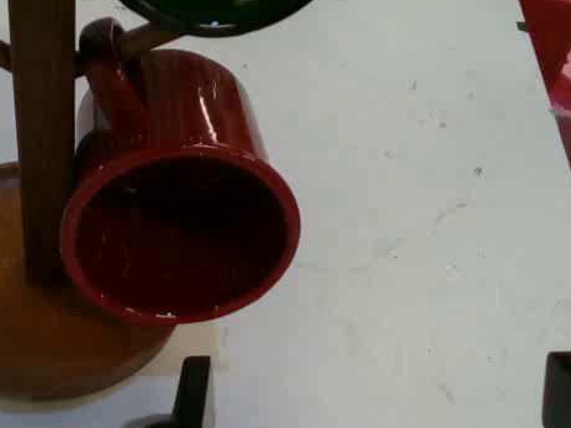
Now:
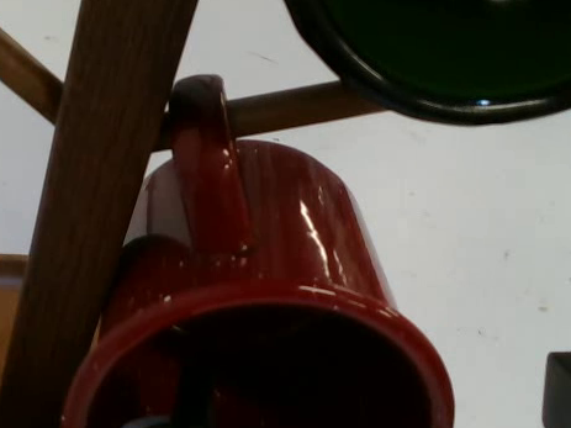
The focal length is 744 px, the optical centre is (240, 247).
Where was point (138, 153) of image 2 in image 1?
[66, 81]
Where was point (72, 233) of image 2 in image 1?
[40, 139]
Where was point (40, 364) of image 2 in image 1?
[44, 228]
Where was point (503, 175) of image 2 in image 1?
[416, 15]
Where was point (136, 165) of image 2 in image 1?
[66, 89]
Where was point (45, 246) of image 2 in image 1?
[25, 150]
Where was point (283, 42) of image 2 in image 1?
out of view
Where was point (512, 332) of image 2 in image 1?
[415, 149]
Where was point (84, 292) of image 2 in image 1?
[59, 175]
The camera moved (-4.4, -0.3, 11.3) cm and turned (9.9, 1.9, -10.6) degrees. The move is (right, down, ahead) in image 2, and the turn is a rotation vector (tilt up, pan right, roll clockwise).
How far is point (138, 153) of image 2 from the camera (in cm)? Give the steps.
Match in image 1: (66, 81)
Lens distortion: small
Corrected for the turn = (66, 81) rotated by (-9.9, -1.9, 10.6) degrees = (66, 180)
Disparity in x = 66 - 138 = -72 px
Pixels from centre = 66 - 240 = -174 px
Depth = (focal length × move right - pixels from centre × move ahead) / disparity = (744 × (-4.4) - (-174) × 11.3) / (-72) = (-3273.6 - (-1966.2)) / (-72) = -1307.4 / (-72) = 18.2 cm
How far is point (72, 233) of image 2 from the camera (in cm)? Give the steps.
Match in image 1: (40, 139)
Lens distortion: small
Corrected for the turn = (40, 139) rotated by (-9.9, -1.9, 10.6) degrees = (28, 230)
Disparity in x = 28 - 72 = -44 px
Pixels from centre = 28 - 240 = -212 px
Depth = (focal length × move right - pixels from centre × move ahead) / disparity = (744 × (-4.4) - (-212) × 11.3) / (-44) = (-3273.6 - (-2395.6)) / (-44) = -878 / (-44) = 20.0 cm
